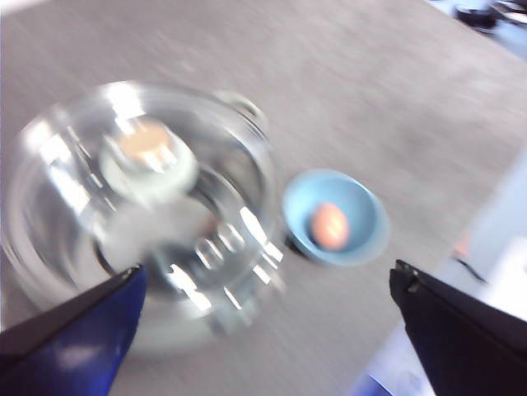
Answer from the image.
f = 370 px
Input: Which side of the pink-orange egg at (329,225), right or left in the camera view, faces away from the lid?
Output: right
Input: If the pink-orange egg at (329,225) were turned to face toward the lid, which way would it face in the image, left or right?
Output: left
